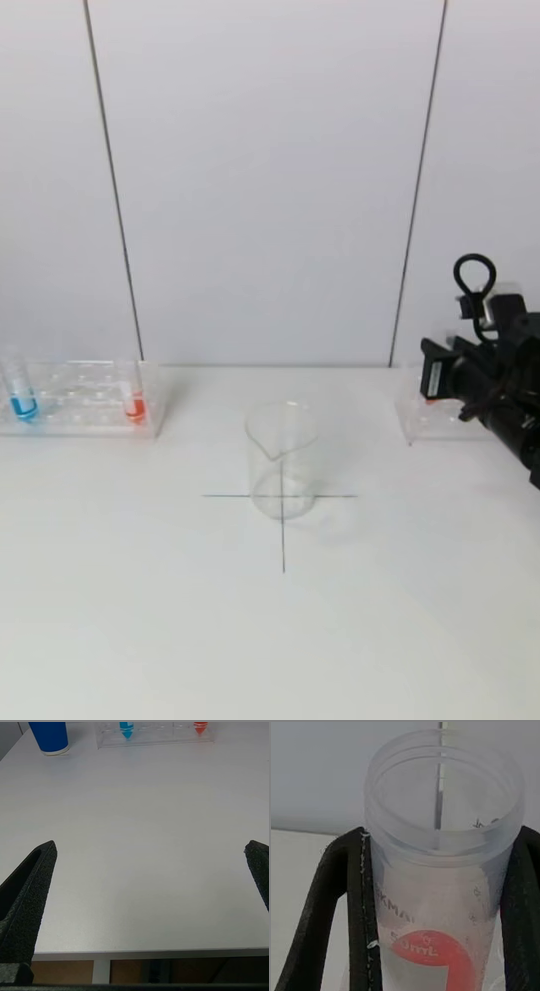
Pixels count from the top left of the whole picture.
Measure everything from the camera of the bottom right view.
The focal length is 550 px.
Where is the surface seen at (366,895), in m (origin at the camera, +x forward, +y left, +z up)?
(0.116, 0.008, -0.008)

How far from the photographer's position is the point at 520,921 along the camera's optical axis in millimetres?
107

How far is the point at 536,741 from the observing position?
0.270 m

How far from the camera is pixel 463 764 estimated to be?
0.420 feet

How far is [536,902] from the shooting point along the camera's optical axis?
108 millimetres

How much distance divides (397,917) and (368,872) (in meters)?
0.012

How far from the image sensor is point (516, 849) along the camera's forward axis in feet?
0.404

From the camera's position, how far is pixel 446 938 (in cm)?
12.5

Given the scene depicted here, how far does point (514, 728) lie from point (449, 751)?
0.492ft

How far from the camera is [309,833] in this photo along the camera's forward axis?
0.331 metres

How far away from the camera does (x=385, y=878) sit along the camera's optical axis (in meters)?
0.121

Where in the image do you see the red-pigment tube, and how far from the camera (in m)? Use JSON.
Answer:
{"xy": [437, 912], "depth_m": 0.121}

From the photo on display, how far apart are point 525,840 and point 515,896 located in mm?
18

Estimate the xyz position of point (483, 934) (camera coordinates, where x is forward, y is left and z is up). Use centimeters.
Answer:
(13.1, -1.8, -1.8)

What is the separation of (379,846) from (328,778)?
0.193m
